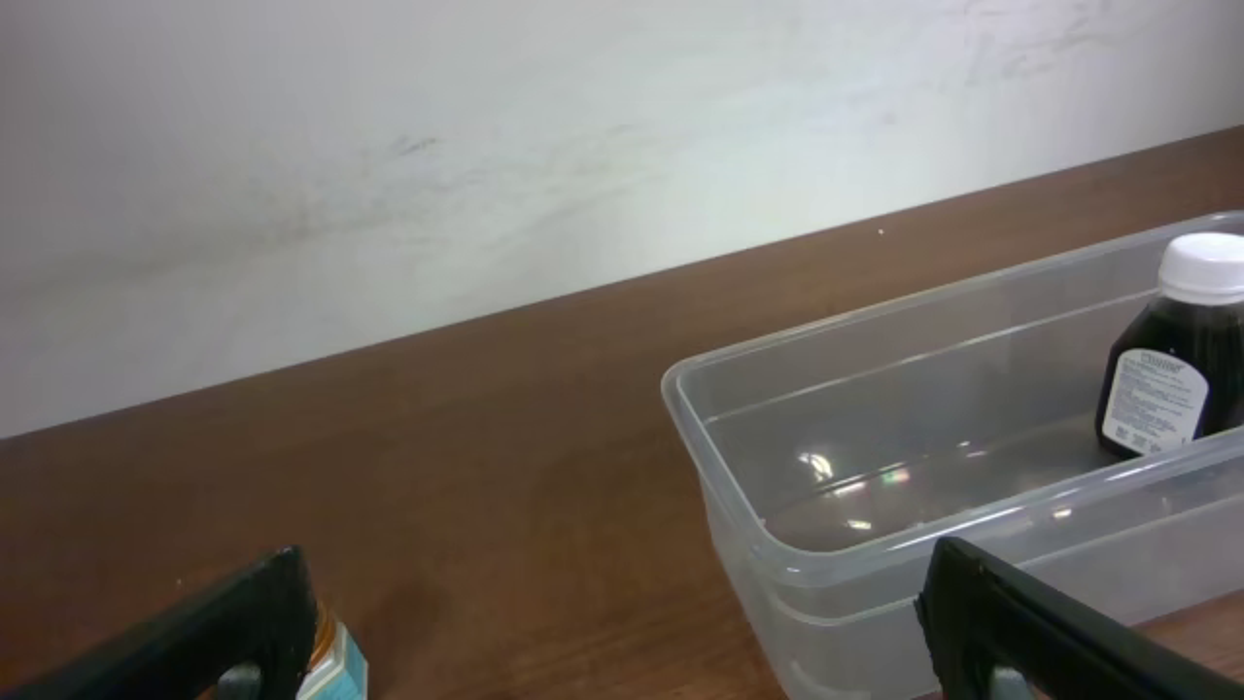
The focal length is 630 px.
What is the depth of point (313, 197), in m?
0.540
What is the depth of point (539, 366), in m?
0.515
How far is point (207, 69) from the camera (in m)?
0.483
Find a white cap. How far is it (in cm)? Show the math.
Pixel: (1202, 261)
Edges: (1201, 234), (1201, 304)
Size in pixels = 304 - 234 = 70 px
Real size: about 3.0 cm
Distance from the camera = focal length * real size / size in pixels = 630 * 3.0 / 70 = 27.0 cm
